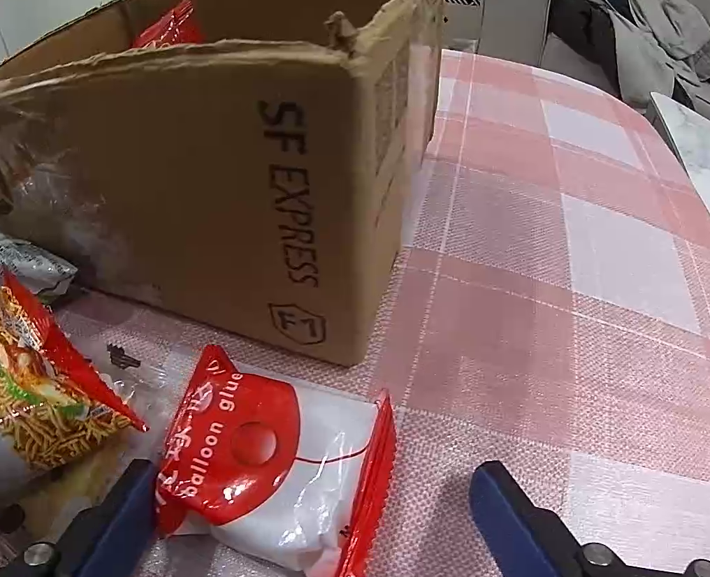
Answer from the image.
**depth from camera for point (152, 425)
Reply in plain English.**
The camera sees point (152, 425) at a depth of 12.1 centimetres.

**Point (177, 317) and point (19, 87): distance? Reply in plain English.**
Measured point to point, point (177, 317) and point (19, 87) are 10.0 centimetres apart.

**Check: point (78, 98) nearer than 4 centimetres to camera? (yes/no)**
No

